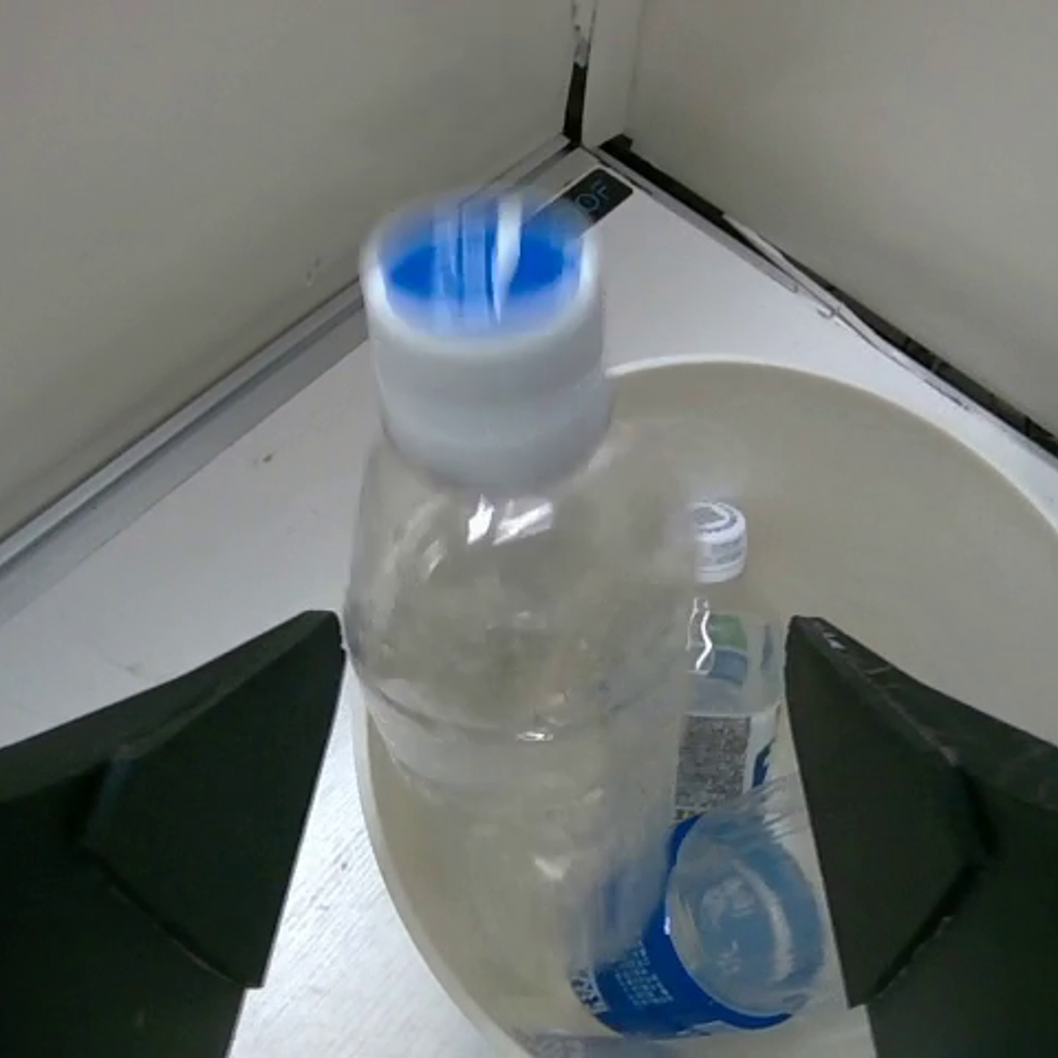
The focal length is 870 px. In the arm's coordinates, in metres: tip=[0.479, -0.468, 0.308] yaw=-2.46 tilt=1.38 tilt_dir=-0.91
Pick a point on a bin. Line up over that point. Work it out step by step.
Bin: pixel (959, 508)
Going straight down, the gripper lands at: (506, 865)
Error right in the image ≈ 0.125 m
Error up in the image ≈ 0.074 m
Image right, in the arm's axes = (cos(yaw), sin(yaw)) = (cos(-2.46), sin(-2.46)) = (-0.777, -0.630)
Image up, in the arm's axes = (-sin(yaw), cos(yaw)) = (0.630, -0.777)
Move = error right * image right + error up * image up = 0.125 * (-0.777, -0.630) + 0.074 * (0.630, -0.777) = (-0.051, -0.136) m
Target = tip + move = (0.479, -0.468) + (-0.051, -0.136) = (0.428, -0.604) m
Length of the move = sqrt((-0.051)^2 + (-0.136)^2) = 0.145 m
Already lined up (within 0.02 m)? 0.145 >= 0.02, so no
